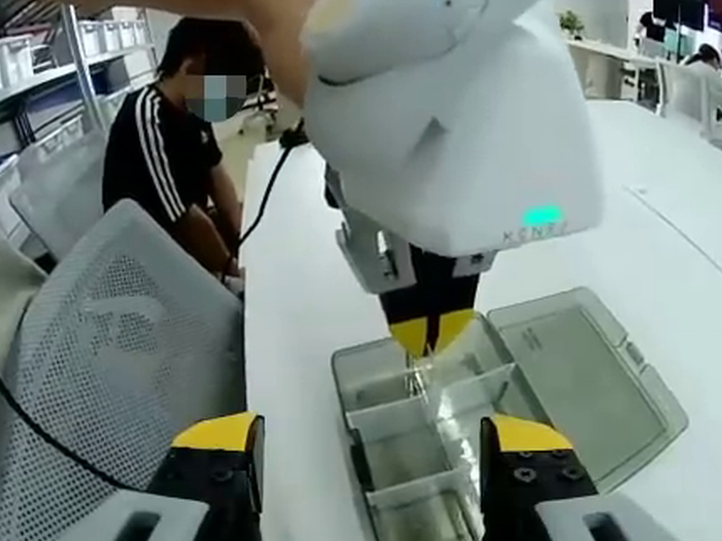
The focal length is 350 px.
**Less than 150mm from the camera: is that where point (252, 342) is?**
no

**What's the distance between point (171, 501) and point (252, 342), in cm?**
27.1cm

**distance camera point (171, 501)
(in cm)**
5.8cm

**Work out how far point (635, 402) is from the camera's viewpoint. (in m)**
0.197m

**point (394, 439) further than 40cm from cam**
no

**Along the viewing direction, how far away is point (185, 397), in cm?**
25.1cm

